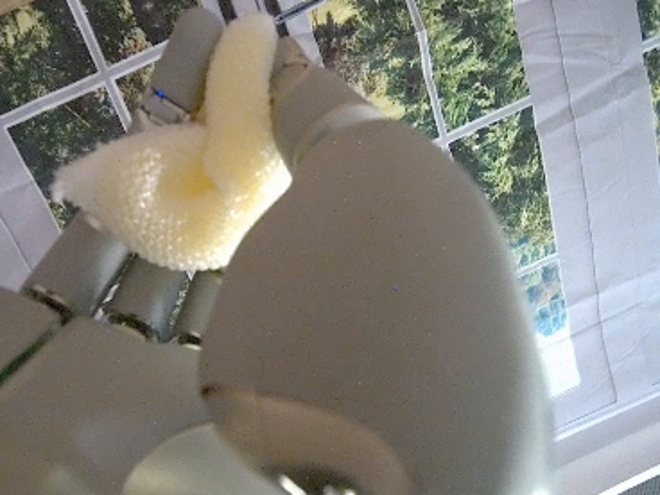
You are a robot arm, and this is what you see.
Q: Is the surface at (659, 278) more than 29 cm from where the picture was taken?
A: Yes.
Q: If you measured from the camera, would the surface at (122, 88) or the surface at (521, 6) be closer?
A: The surface at (122, 88).
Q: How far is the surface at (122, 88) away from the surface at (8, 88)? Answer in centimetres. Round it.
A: 11 cm.
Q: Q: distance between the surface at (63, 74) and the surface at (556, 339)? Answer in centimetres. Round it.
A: 71 cm.
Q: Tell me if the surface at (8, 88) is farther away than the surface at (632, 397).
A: No.
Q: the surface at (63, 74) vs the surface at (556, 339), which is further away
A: The surface at (556, 339).
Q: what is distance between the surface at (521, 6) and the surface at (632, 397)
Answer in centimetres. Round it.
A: 56 cm.
